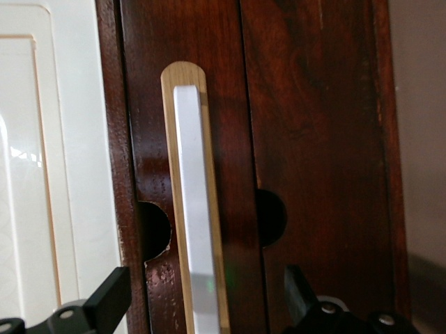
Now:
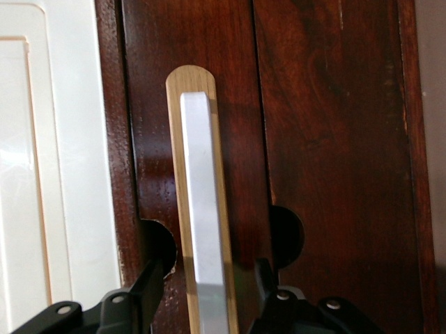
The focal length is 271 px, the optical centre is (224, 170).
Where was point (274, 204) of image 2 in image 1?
[259, 187]
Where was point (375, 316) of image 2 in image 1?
[352, 290]
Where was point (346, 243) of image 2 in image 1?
[325, 224]
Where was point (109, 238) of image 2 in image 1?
[110, 218]
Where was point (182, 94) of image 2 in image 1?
[175, 88]
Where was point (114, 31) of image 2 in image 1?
[113, 30]
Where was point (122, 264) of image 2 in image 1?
[121, 242]
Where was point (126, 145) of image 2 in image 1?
[125, 134]
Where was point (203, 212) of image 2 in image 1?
[194, 192]
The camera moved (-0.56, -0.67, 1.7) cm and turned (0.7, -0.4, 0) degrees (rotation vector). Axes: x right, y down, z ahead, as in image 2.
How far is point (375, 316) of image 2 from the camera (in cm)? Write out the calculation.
In image 1: (352, 290)
Lens distortion: small
With the camera's turn undone = (352, 290) rotated by (-0.7, 0.4, 0) degrees = (355, 294)
Shift in y = 294 − 316 = -22 px
Pixels from centre = 294 − 170 = 124 px
Depth = (focal length × move down − pixels from centre × move ahead) ÷ shift = (271 × (-0.67) − 124 × 1.7) ÷ (-22) = (-181.57 − 210.8) ÷ (-22) = -392.37 ÷ (-22) = 17.8 cm
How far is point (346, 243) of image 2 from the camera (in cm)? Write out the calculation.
In image 1: (325, 224)
Lens distortion: small
With the camera's turn undone = (325, 224) rotated by (-0.7, 0.4, 0) degrees = (327, 228)
Shift in x = 327 − 346 = -19 px
Pixels from centre = 327 − 224 = 103 px
Depth = (focal length × move right − pixels from centre × move ahead) ÷ shift = (271 × (-0.56) − 103 × 1.7) ÷ (-19) = (-151.76 − 175.1) ÷ (-19) = -326.86 ÷ (-19) = 17.2 cm
